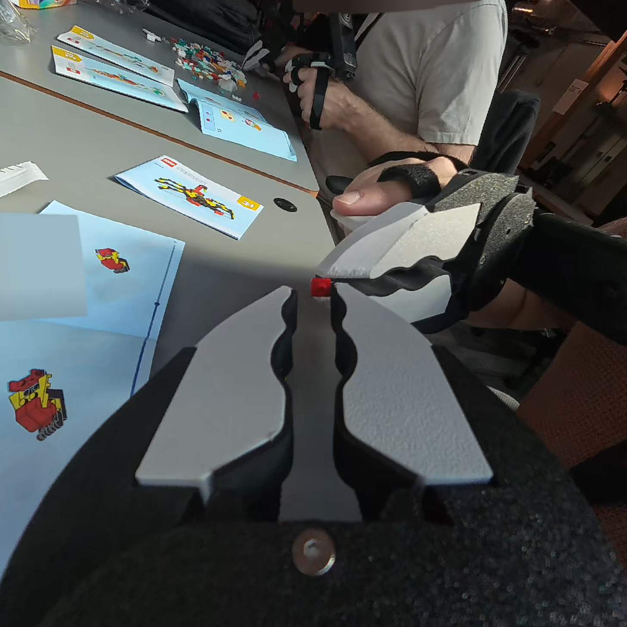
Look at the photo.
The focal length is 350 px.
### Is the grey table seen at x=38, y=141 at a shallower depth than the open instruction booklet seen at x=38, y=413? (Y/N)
N

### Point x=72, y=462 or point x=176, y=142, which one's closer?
point x=72, y=462

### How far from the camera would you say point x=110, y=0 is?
85.3 centimeters

